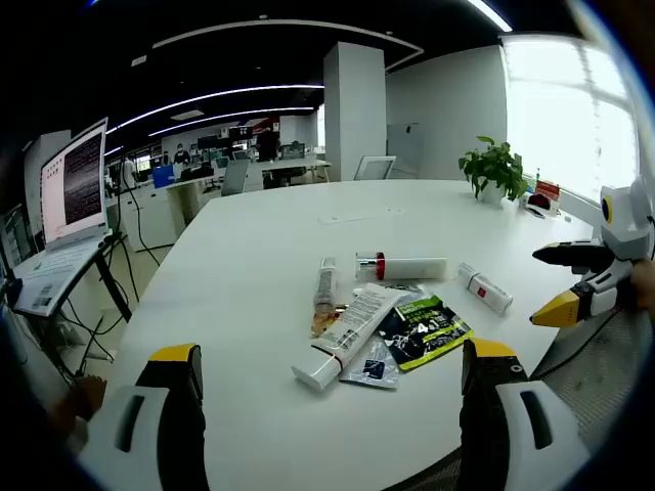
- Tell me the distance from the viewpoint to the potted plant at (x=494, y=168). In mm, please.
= 735
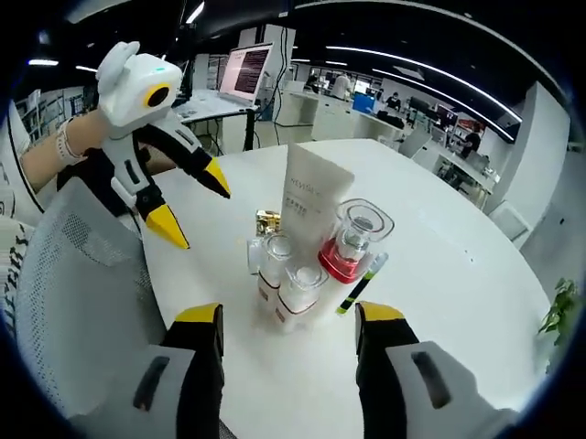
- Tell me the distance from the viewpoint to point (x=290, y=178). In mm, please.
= 155
